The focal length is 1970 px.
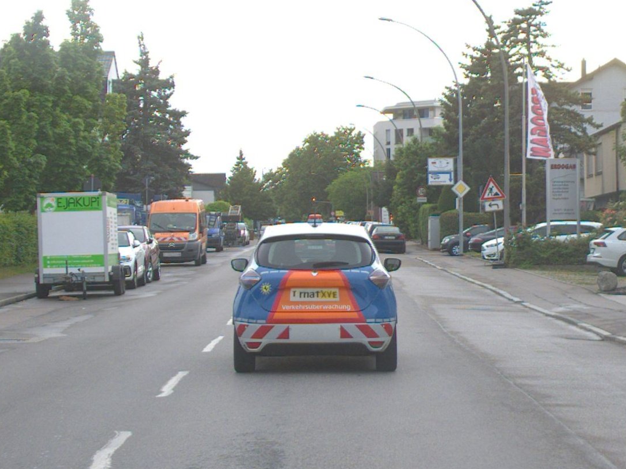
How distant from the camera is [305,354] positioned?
1950 centimetres

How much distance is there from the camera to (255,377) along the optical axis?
19748 mm

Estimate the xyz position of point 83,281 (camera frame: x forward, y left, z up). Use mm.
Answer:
(43244, 5010, -1020)

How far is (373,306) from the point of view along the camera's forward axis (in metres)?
19.5

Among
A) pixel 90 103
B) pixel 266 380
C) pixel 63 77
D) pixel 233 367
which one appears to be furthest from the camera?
pixel 90 103

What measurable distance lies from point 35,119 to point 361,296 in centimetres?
4793

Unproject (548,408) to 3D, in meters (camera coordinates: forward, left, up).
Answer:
(16.42, -1.97, -1.45)

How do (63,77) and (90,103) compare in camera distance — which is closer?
(63,77)

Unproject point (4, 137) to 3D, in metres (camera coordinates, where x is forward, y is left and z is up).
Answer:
(55.14, 8.58, 2.70)

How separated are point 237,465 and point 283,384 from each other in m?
6.46

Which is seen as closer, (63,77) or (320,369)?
(320,369)

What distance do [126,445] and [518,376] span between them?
6.83 metres

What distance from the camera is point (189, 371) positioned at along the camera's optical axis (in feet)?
67.8

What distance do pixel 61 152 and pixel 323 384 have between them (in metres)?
48.8

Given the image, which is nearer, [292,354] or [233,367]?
[292,354]

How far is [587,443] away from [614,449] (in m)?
0.43

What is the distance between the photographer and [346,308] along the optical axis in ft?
64.1

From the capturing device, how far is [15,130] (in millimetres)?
54672

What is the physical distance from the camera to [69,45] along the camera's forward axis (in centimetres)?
7769

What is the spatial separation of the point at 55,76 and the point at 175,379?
1918 inches

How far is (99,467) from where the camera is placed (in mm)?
12770

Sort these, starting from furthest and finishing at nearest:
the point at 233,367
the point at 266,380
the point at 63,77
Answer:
the point at 63,77
the point at 233,367
the point at 266,380

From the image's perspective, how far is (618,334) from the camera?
28170 mm
